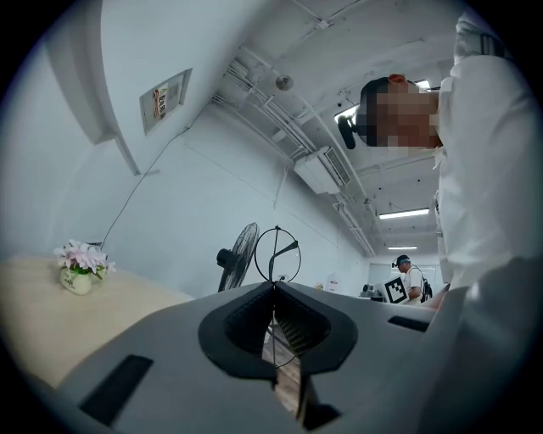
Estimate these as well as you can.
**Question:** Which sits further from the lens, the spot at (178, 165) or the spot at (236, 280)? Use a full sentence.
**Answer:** In terms of distance to the camera, between the spot at (236, 280) and the spot at (178, 165) the larger belongs to the spot at (178, 165).

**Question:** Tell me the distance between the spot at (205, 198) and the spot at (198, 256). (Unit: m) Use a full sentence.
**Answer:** As the crow flies, the spot at (205, 198) to the spot at (198, 256) is 0.72 metres.

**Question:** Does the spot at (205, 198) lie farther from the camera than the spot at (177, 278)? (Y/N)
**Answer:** Y

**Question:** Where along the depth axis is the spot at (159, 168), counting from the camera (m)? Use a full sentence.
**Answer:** The camera depth at the spot at (159, 168) is 1.18 metres.

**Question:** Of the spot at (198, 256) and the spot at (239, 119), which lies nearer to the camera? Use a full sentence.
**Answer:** Of the spot at (198, 256) and the spot at (239, 119), the lower depth value goes to the spot at (198, 256).

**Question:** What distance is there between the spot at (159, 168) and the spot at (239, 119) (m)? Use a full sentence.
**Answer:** Measured in 3D, the distance from the spot at (159, 168) to the spot at (239, 119) is 1.52 metres.

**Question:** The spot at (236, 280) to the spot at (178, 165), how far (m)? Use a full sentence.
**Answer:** The actual distance between the spot at (236, 280) and the spot at (178, 165) is close to 1.51 metres.

